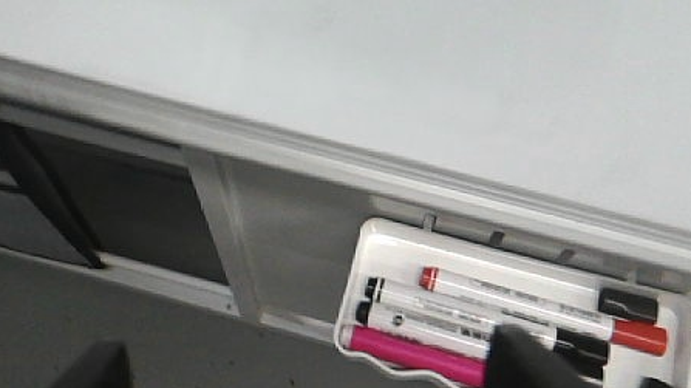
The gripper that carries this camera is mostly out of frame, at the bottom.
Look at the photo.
[request] Along the approach vector, what's the offset from the TCP to the marker at column 640, row 336? Give it in centimeters. Just the number.
[reply] 28.0
[request] How far to the left or right of where the gripper is pointing is the marker at column 640, row 336? Give it in centimeters. Just the number. Positive means left.
[reply] -19.3
